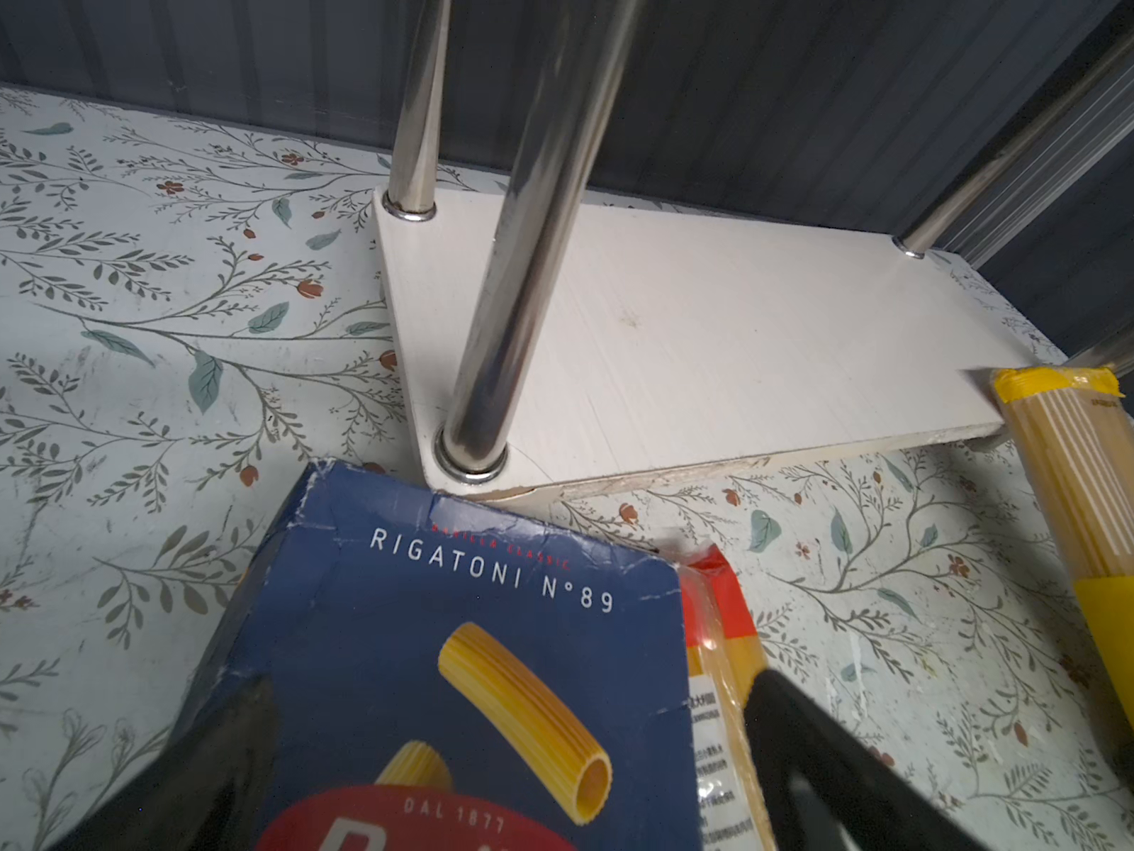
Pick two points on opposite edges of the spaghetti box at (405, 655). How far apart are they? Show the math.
Actual size ≈ 14.8 cm
Opposite edges: (205, 655), (685, 655)
Size in the image = 685 − 205 = 480 px
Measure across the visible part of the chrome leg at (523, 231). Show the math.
Actual size ≈ 1.8 cm
Opposite edges: (497, 223), (566, 244)
Size in the image = √((566 − 497)² + (244 − 223)²) = 72 px
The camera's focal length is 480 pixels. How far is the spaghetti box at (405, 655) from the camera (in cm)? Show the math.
Depth = focal length × actual size ÷ size in the image = 480 × 14.8 ÷ 480 = 14.8 cm
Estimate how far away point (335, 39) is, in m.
0.40
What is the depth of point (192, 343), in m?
0.26
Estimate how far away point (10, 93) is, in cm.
34.1
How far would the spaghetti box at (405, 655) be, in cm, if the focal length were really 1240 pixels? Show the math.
Depth = focal length × actual size ÷ size in the image = 1240 × 14.8 ÷ 480 = 38.2 cm
